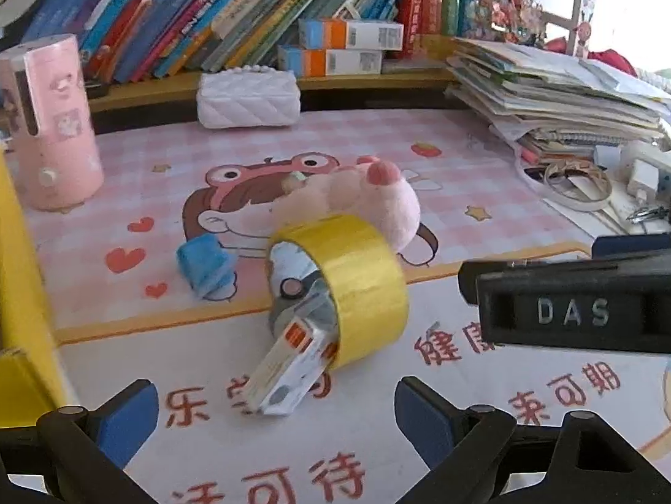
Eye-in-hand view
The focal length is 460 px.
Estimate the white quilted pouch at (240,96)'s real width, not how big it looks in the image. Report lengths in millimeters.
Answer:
122
